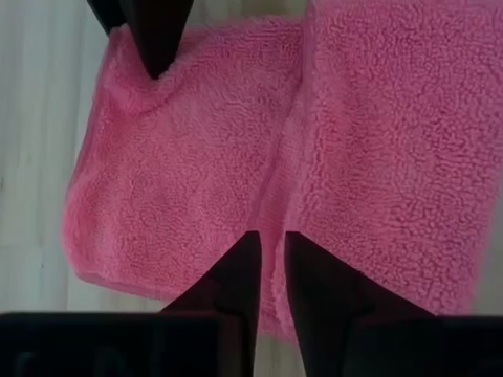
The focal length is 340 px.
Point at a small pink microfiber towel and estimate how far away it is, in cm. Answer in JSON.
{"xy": [318, 127], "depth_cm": 14.4}
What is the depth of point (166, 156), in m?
0.181
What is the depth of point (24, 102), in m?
0.238
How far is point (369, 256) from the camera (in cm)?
13.6
